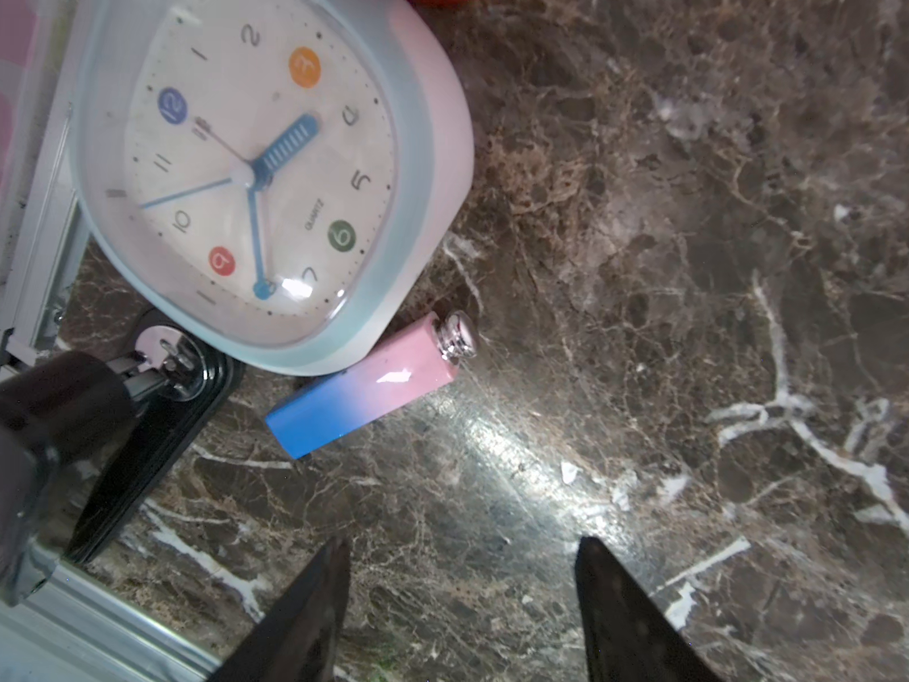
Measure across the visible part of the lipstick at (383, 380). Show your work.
Real size: about 8.0 cm
Opposite edges: (279, 443), (474, 326)
Apparent size = sqrt((474 - 279)^2 + (443 - 326)^2) = 227 px
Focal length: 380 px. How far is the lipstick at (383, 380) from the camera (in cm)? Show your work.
Depth = focal length * real size / apparent size = 380 * 8.0 / 227 = 13.4 cm
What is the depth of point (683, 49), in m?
0.106
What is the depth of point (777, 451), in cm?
14.0
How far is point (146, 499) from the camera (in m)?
0.181
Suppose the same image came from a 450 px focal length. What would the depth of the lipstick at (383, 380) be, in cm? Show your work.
Depth = focal length * real size / apparent size = 450 * 8.0 / 227 = 15.9 cm
